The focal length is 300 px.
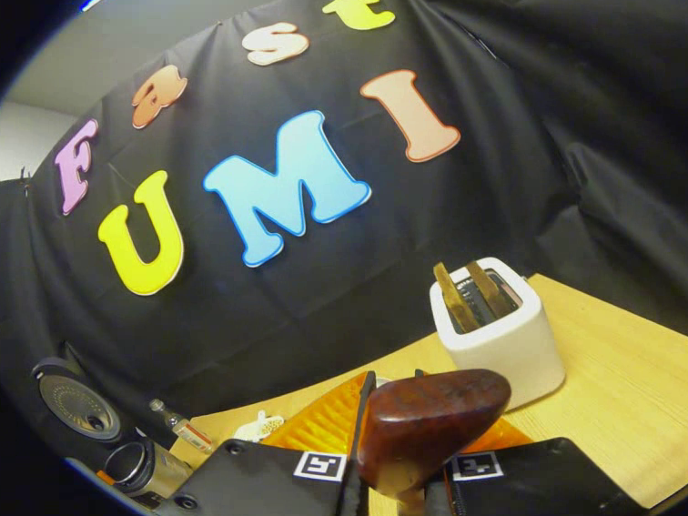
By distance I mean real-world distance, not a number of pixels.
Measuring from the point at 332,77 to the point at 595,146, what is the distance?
2.376 feet

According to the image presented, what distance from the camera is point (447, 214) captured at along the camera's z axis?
688 mm

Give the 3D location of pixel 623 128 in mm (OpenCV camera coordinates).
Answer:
(597, -333, 350)

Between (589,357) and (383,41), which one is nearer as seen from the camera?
(589,357)

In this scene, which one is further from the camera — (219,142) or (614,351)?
(219,142)

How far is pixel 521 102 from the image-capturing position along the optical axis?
58.2cm

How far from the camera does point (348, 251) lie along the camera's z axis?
2.258 ft

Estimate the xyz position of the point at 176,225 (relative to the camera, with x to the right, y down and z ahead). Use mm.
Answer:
(-446, -92, 670)

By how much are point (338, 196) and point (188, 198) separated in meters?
0.401

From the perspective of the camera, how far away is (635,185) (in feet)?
1.286

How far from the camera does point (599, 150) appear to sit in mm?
456

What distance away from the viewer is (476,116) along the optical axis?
65.0 cm

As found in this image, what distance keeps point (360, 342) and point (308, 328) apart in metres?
0.139

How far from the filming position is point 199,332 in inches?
28.07

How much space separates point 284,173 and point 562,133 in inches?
29.15

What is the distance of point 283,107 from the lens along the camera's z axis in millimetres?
663

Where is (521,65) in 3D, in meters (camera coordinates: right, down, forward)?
(0.450, -0.610, 0.517)

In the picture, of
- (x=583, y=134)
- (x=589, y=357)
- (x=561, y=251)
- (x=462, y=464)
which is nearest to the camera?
(x=462, y=464)

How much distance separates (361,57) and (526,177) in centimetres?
61.4

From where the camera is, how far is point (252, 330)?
711mm

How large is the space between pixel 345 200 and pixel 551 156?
0.573 m

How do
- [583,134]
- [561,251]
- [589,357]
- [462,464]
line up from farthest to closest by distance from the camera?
[561,251] → [583,134] → [589,357] → [462,464]
